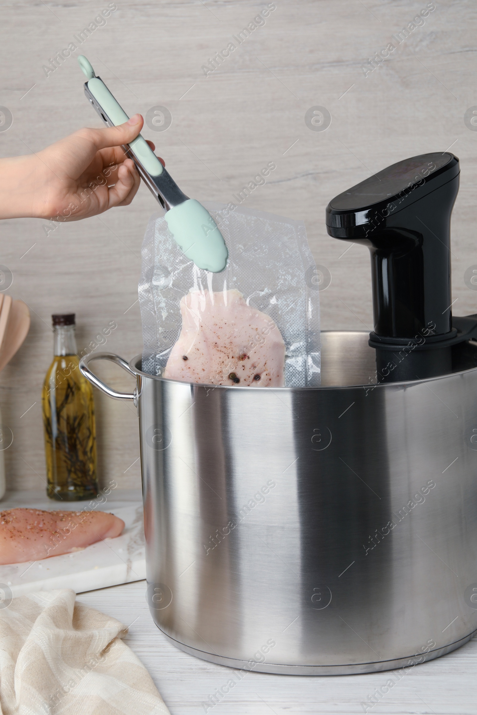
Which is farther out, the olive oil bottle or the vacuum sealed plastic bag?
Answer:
the olive oil bottle
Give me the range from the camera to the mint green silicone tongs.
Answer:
about 33.7 inches
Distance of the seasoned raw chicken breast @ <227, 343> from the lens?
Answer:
about 33.1 inches
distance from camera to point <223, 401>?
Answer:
about 29.1 inches
